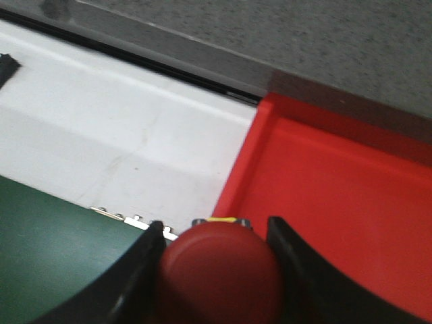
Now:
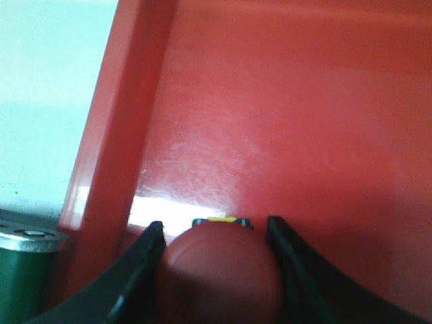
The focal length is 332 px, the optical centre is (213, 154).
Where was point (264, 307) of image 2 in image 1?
moved
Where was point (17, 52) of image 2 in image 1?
[169, 134]
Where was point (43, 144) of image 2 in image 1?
[177, 194]
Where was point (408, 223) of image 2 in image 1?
[384, 287]
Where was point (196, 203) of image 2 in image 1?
hidden
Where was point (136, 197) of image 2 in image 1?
hidden
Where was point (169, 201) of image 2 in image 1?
hidden
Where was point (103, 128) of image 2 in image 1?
[231, 197]
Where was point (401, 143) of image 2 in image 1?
[386, 241]
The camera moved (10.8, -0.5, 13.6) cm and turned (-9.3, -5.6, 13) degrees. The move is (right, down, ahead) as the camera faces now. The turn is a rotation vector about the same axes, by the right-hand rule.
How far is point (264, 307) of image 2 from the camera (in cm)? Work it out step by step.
In image 1: it moved, so can't triangulate
Estimated depth ≈ 9.1 cm
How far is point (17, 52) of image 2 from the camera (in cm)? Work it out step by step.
In image 1: (169, 134)
Lens distortion: small
With the camera's turn undone = (169, 134) rotated by (9.3, 5.6, -13) degrees = (191, 87)
Parallax in x = 191 − 17 = 174 px
Pixels from centre = 191 − 213 = -22 px
Depth = (focal length × move right − pixels from centre × move ahead) ÷ parallax = (332 × 10.8 − (-22) × 13.6) ÷ 174 = (3585.6 − (-299.2)) ÷ 174 = 3884.8 ÷ 174 = 22.3 cm
